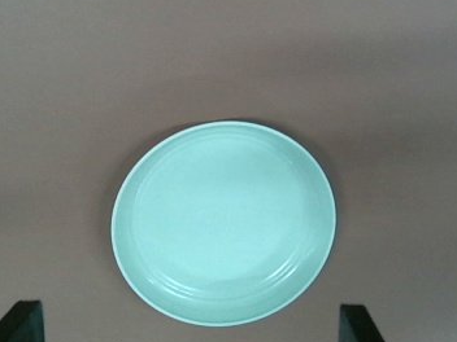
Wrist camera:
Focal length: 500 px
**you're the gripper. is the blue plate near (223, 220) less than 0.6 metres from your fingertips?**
yep

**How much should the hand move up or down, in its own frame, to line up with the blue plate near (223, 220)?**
0.056 metres down

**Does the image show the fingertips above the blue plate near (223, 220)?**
nope

